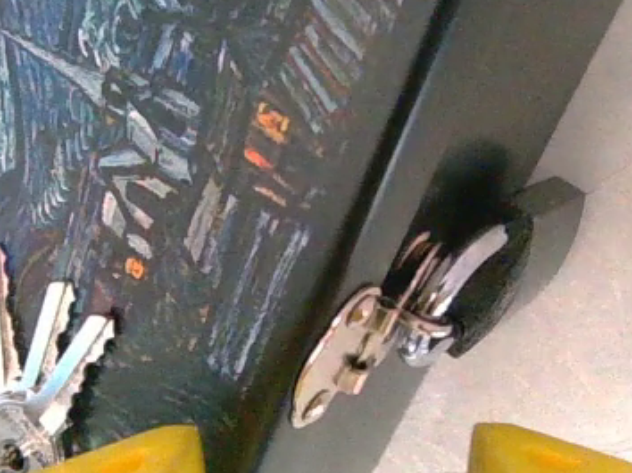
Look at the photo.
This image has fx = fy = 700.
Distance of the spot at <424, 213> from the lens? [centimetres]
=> Roughly 9.0 centimetres.
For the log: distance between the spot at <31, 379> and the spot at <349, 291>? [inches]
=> About 2.3 inches, straight-line.
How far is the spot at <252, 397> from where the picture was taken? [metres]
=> 0.091 metres or so.
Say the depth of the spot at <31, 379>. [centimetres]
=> It's roughly 11.4 centimetres from the lens.
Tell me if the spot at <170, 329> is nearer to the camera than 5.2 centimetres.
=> No
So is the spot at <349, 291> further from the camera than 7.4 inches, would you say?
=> No
